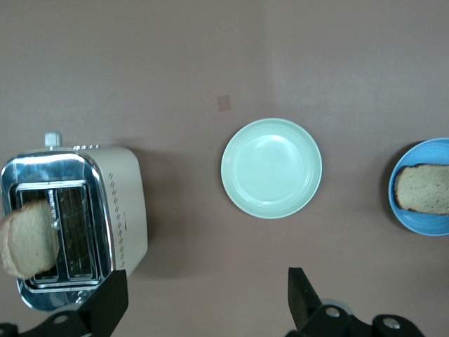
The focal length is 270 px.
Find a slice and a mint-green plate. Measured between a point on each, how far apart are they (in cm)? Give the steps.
Slice: pixel (421, 185), depth ~ 54.0 cm
Mint-green plate: pixel (271, 166), depth ~ 55.3 cm
Gap across the image ~ 30.2 cm
Depth gap = 55.3 - 54.0 = 1.3 cm
Total distance = sqrt(gap across the image**2 + depth gap**2) = sqrt(30.2**2 + 1.3**2) = 30.2 cm
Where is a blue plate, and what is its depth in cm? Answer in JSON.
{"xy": [432, 151], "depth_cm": 54.4}
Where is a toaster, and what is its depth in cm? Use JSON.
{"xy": [89, 184], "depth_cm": 38.4}
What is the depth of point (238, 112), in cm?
54.7
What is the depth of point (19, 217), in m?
0.37
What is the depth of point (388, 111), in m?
0.54
